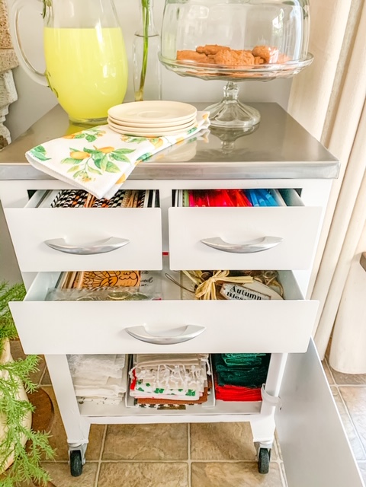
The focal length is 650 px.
the depth at the white drawer at <163, 321>?
a: 2.1 meters b: 1.1 meters
Answer:
b
Compute the depth of the folded linen napkin at <101, 156> in camera coordinates.
a: 0.5 meters b: 1.1 meters
Answer:
b
Say the depth of the lemonade in pitcher at <86, 70>.
a: 0.2 meters b: 1.2 meters c: 0.4 meters d: 0.7 meters
Answer:
b
